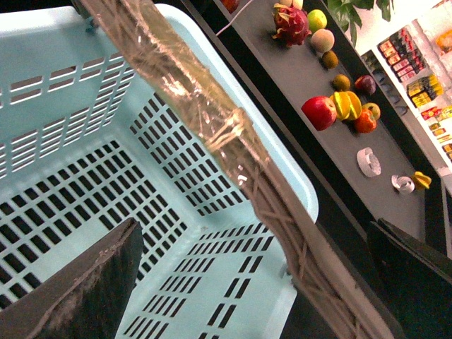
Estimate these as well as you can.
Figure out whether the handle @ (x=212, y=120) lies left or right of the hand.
left

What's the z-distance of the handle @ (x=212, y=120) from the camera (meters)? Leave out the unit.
0.093

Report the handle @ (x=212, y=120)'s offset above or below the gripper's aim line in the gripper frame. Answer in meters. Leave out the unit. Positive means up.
0.035

